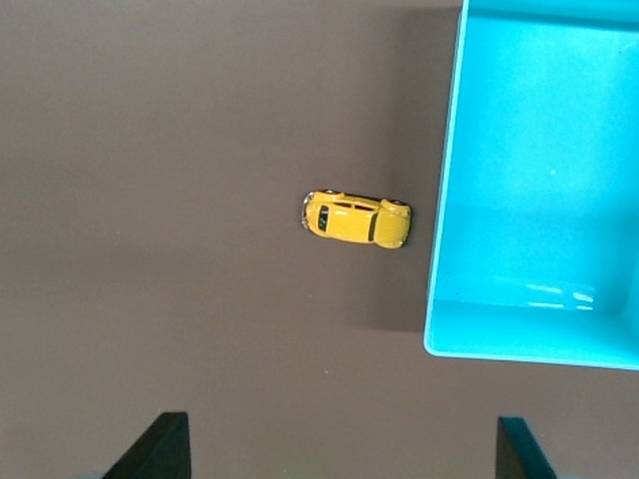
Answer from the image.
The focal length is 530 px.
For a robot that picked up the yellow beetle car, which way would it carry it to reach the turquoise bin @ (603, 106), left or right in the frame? right
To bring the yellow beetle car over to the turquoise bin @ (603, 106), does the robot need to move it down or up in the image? up
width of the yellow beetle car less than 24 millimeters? no
